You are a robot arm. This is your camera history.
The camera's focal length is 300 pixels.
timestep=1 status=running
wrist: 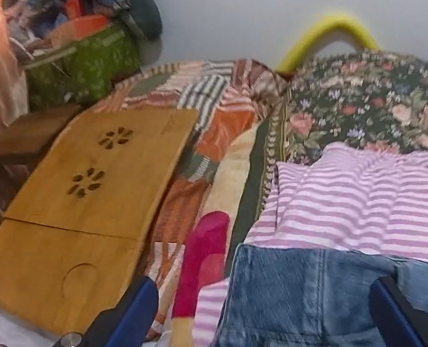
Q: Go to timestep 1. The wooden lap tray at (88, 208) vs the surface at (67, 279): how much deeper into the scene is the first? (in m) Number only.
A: 0.10
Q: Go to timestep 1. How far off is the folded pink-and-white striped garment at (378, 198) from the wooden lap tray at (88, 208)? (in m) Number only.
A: 0.43
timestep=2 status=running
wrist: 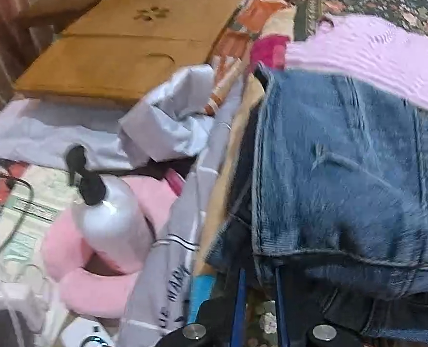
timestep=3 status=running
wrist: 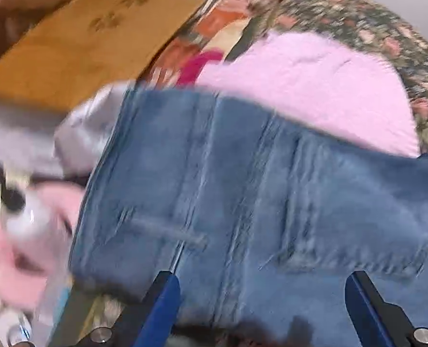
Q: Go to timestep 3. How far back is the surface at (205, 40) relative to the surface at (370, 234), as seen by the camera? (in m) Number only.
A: 0.55
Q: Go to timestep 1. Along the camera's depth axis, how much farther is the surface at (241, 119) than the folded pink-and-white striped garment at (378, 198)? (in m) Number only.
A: 0.47
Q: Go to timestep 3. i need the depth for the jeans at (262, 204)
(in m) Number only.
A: 0.20
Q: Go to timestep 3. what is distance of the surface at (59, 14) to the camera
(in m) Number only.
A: 0.57
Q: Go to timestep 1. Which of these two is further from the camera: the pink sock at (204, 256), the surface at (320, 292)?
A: pink sock at (204, 256)
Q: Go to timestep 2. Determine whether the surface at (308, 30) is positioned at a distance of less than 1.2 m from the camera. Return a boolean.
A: True
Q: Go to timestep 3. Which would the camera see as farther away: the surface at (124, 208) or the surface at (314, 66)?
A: surface at (314, 66)
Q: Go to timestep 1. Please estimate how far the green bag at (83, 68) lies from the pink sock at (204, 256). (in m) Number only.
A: 1.13
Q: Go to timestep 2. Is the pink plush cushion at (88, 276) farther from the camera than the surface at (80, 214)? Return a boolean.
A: True
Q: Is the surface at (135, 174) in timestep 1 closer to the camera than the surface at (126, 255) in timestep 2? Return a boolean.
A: False
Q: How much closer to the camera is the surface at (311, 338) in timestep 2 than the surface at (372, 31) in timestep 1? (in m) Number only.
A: 1.07
